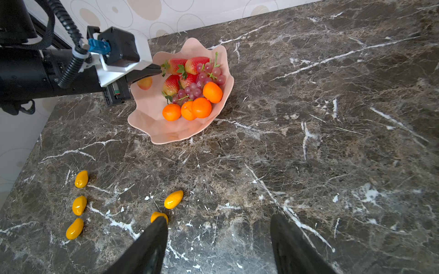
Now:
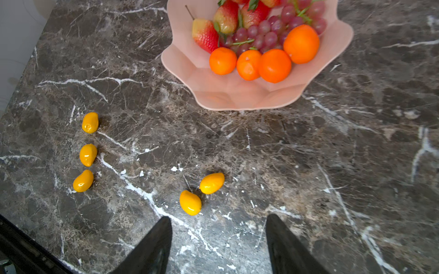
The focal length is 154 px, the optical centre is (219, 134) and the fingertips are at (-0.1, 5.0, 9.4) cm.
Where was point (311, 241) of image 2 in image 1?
[250, 224]
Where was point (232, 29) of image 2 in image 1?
[175, 92]
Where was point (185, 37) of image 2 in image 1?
[145, 103]
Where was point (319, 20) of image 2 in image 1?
[220, 77]
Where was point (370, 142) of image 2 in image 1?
[275, 140]
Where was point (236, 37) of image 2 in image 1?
[179, 95]
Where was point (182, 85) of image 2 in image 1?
[149, 134]
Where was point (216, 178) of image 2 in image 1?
[176, 194]
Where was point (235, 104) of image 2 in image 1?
[179, 137]
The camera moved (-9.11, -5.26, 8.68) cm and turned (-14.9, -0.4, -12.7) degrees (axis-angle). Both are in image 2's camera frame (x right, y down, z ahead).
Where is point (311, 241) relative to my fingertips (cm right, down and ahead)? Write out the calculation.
Same point in image 1: (250, 224)
Lens distortion: small
Corrected for the turn = (250, 224) rotated by (14.9, 0.4, 12.7) degrees = (233, 181)
Disparity in x = 233 − 311 = -78 px
Pixels from centre = 233 − 219 = 14 px
Depth = (focal length × move right − pixels from centre × move ahead) ÷ disparity = (154 × (-9.11) − 14 × 8.68) ÷ (-78) = (-1402.94 − 121.52) ÷ (-78) = -1524.46 ÷ (-78) = 19.5 cm
Right of the camera ≈ 11.6 cm
Down from the camera ≈ 12.7 cm
From the fingertips = (right, down, depth) − fingertips = (11.6, 12.7, 19.5) − (-0.1, 5.0, 9.4) = (11.7, 7.7, 10.1) cm
Is that point where the fingertips would close? no
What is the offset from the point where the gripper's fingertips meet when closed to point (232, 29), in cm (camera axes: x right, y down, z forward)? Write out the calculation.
Same point in image 1: (175, 92)
Lens distortion: small
Corrected for the turn = (175, 92) rotated by (14.9, 0.4, 12.7) degrees = (187, 35)
Disparity in x = 187 − 232 = -45 px
Pixels from centre = 187 − 219 = -32 px
Depth = (focal length × move right − pixels from centre × move ahead) ÷ disparity = (154 × (-9.11) − (-32) × 8.68) ÷ (-45) = (-1402.94 − (-277.76)) ÷ (-45) = -1125.18 ÷ (-45) = 25.0 cm
Right of the camera ≈ 2.0 cm
Down from the camera ≈ -16.1 cm
From the fingertips = (right, down, depth) − fingertips = (2.0, -16.1, 25.0) − (-0.1, 5.0, 9.4) = (2.1, -21.1, 15.6) cm
Is that point where the fingertips would close? no
